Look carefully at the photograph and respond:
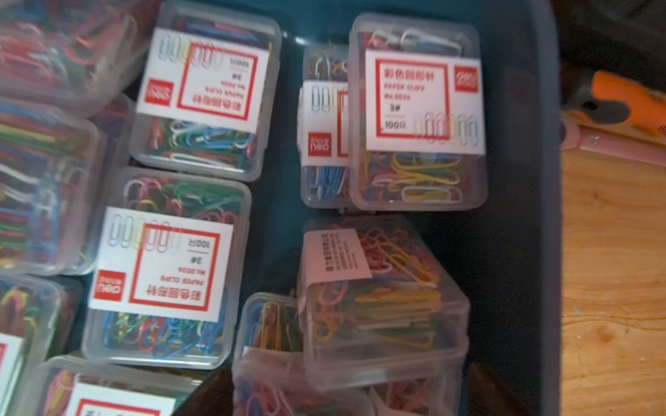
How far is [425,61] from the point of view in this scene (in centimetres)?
12.0

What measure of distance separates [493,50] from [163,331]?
0.538 ft

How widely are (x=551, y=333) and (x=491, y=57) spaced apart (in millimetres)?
96

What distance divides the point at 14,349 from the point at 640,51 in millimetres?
298

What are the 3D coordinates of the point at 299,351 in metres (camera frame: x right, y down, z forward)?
(-0.013, 0.053, 0.130)

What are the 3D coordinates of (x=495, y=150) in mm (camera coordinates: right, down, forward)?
(62, -21, 120)

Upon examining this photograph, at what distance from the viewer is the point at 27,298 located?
5.18 inches

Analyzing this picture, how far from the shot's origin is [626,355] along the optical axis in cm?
17.1

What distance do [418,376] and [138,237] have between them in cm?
11.3

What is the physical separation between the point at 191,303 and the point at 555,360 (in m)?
0.126

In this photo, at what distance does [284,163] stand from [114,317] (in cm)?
9.0

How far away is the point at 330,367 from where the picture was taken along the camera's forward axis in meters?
0.100

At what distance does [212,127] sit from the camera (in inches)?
5.45

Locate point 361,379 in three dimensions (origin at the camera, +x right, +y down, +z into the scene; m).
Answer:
(0.009, 0.050, 0.101)

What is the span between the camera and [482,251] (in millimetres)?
124

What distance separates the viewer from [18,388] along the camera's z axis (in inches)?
4.95

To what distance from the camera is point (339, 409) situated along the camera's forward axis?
0.111 metres

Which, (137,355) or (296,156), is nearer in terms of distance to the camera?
(137,355)

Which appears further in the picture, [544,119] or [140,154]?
[140,154]

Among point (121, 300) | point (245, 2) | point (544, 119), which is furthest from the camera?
point (245, 2)

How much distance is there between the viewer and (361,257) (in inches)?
4.69

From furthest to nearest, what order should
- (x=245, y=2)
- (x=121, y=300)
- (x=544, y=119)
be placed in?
(x=245, y=2) > (x=121, y=300) > (x=544, y=119)
